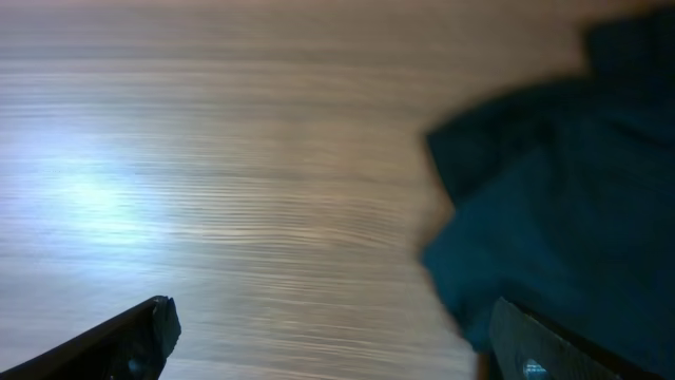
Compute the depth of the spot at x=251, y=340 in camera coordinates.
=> 24.2 cm
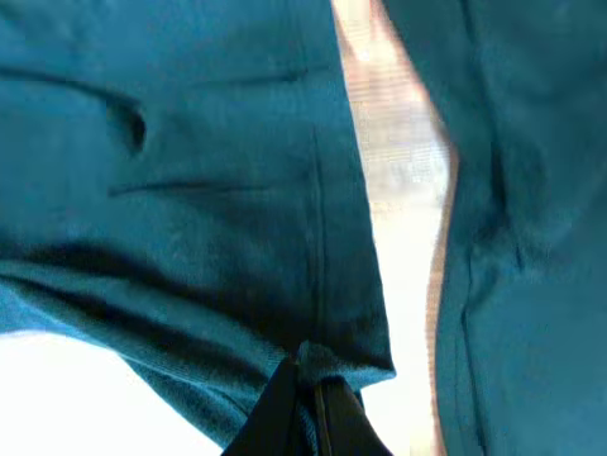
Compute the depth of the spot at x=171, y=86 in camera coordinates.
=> 24.0 cm
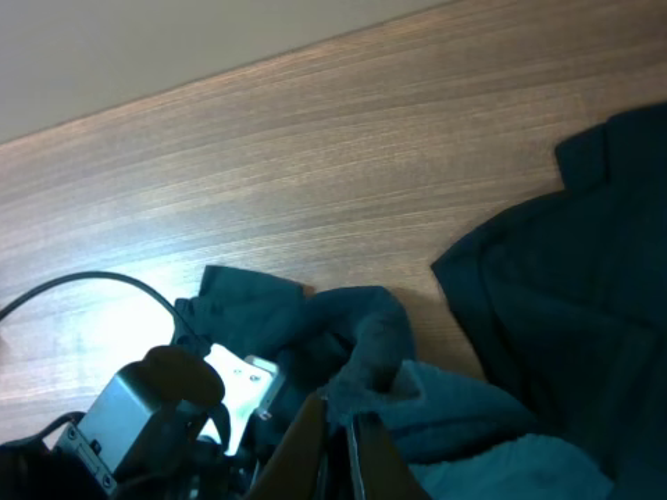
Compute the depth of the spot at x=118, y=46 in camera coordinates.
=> 51.6 cm
